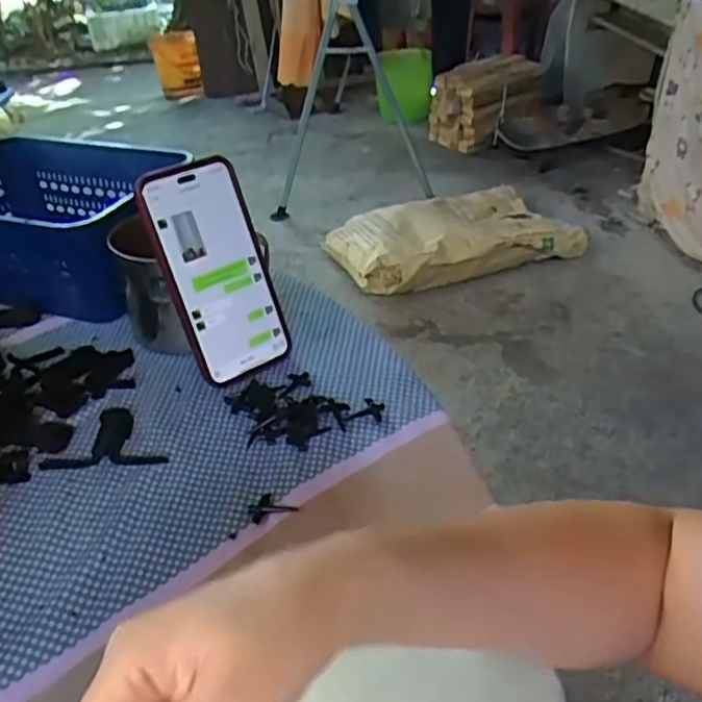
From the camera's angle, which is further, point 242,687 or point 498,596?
point 498,596

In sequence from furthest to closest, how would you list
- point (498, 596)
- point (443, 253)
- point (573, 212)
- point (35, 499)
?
point (573, 212) → point (443, 253) → point (35, 499) → point (498, 596)

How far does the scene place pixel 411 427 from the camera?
479 millimetres

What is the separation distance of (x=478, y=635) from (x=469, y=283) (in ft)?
6.353

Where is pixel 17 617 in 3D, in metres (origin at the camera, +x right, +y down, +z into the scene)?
(-0.179, 0.143, 0.372)

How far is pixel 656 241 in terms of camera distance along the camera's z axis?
2445 mm

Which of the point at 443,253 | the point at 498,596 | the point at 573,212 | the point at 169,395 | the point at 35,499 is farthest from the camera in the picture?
the point at 573,212

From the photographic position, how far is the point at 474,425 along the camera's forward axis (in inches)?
65.59

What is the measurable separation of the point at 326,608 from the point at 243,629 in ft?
0.101

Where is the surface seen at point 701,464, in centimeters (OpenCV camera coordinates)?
(78.2, 25.2, 154.7)

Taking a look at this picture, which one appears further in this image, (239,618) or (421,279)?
(421,279)

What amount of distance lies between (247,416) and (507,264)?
1.844 meters

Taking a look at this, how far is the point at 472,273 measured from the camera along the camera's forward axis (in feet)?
7.182

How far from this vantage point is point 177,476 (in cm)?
45.0

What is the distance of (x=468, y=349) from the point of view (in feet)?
6.317

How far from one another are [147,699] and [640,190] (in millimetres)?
2813

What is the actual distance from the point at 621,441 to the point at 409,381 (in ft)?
3.946

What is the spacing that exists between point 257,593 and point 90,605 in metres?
0.183

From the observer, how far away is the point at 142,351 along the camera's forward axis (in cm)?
56.8

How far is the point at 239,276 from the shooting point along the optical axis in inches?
20.70

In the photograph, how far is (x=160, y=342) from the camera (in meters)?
0.571

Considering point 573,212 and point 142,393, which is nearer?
point 142,393

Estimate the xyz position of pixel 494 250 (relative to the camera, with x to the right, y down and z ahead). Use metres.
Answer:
(0.443, -0.311, 2.144)
